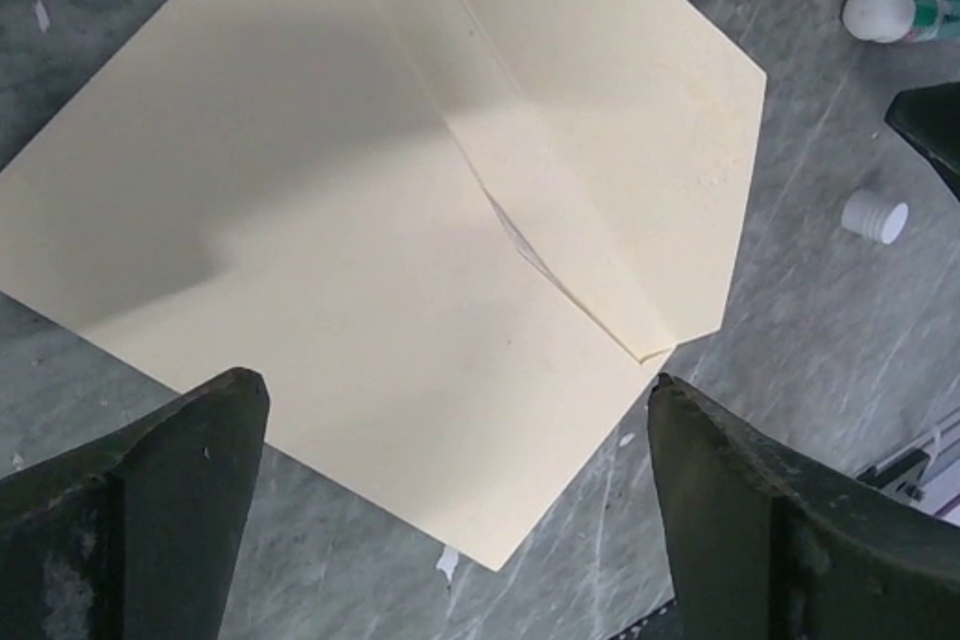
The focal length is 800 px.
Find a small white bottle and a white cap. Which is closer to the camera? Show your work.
Small white bottle: at (888, 11), depth: about 27.9 cm
White cap: at (872, 214), depth: about 34.9 cm
Depths: 27.9 < 34.9
Answer: small white bottle
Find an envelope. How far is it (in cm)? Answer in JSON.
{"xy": [383, 187], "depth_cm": 19.3}
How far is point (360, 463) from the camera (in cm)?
22.9
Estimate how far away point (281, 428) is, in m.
0.205
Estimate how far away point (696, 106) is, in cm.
21.9
